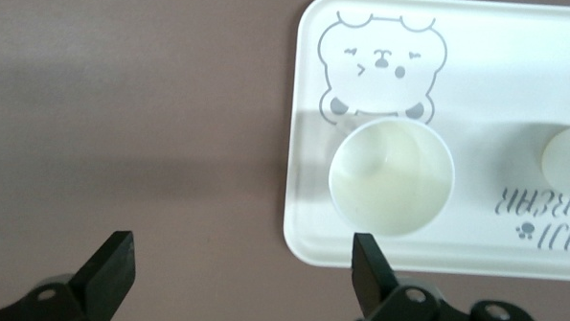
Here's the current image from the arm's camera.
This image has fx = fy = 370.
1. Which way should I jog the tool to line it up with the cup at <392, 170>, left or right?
right
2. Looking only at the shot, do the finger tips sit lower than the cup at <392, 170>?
yes
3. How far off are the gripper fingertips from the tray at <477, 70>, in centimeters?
24.4
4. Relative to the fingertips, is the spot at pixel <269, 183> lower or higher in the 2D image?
higher
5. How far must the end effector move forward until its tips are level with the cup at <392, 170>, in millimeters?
142
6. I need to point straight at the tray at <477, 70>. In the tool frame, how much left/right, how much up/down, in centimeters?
right: 18.0, up: 8.4
